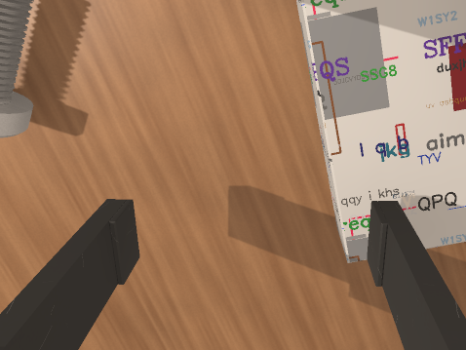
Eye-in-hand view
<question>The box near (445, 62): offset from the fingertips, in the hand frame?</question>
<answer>right by 6.5cm; up by 5.5cm; forward by 1.5cm</answer>
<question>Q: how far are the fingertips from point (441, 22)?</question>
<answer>about 9.4cm</answer>
